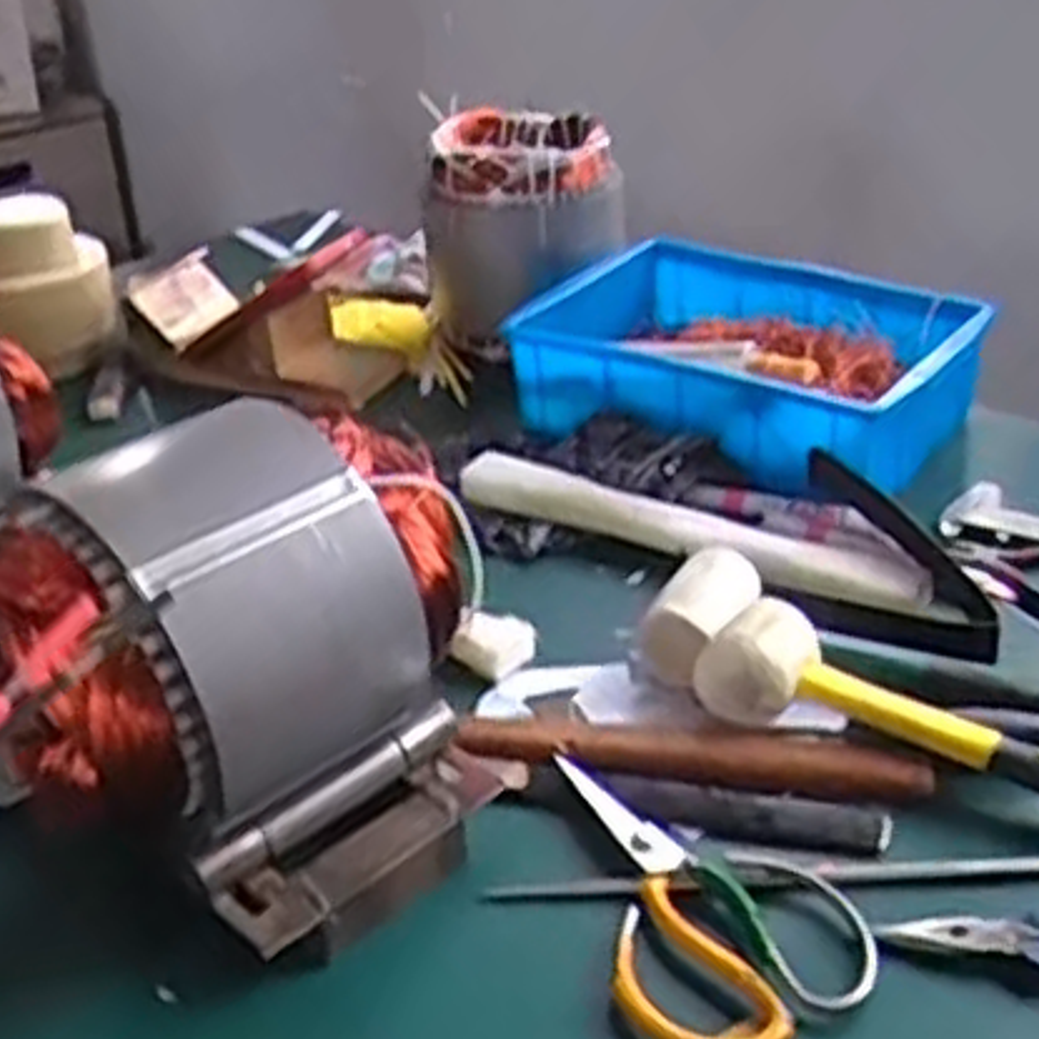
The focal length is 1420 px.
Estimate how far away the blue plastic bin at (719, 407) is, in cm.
102.9
